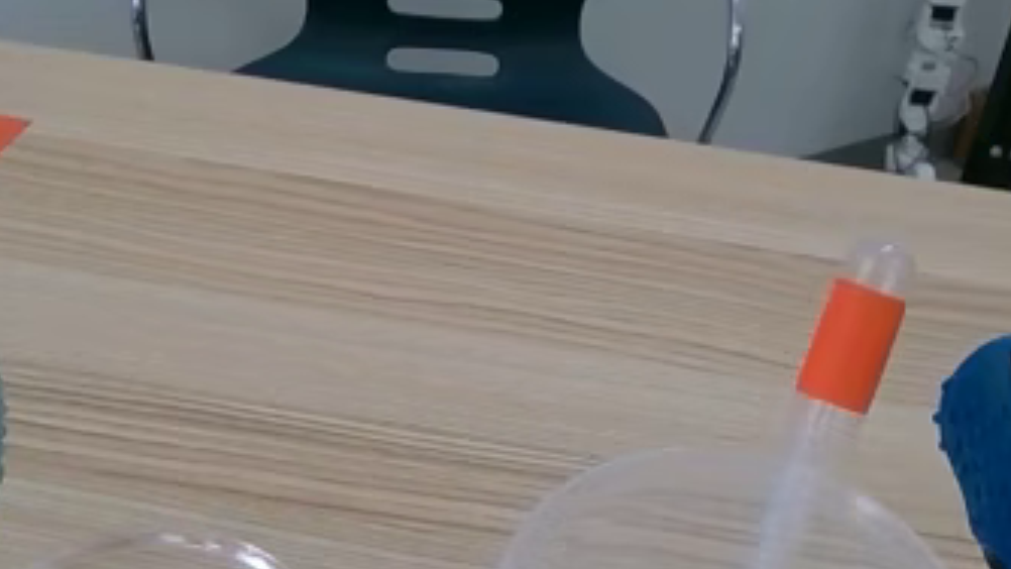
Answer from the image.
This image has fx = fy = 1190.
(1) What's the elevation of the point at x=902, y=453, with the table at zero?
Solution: Its height is 0.0 centimeters.
